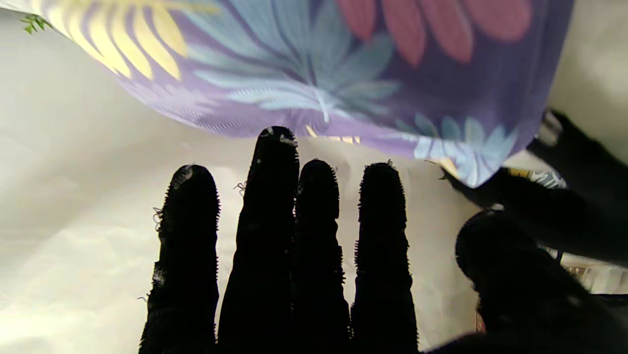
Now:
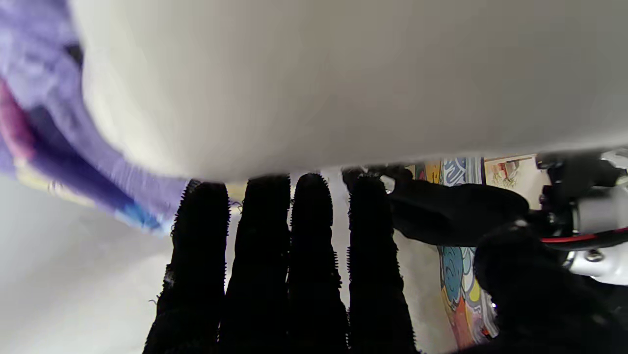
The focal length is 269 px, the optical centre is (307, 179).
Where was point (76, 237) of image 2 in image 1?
[166, 130]
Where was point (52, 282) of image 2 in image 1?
[142, 161]
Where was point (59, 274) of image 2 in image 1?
[148, 156]
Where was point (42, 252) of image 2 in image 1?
[139, 134]
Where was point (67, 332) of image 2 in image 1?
[146, 205]
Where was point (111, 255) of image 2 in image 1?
[189, 154]
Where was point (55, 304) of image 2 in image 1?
[141, 179]
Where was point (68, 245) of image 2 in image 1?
[159, 135]
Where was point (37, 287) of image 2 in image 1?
[130, 162]
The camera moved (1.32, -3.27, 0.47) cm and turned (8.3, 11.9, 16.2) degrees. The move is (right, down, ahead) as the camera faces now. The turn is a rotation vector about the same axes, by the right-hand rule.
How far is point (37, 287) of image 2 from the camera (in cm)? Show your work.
Match in image 1: (130, 162)
Lens distortion: too large to triangulate
Estimated depth: about 47.0 cm
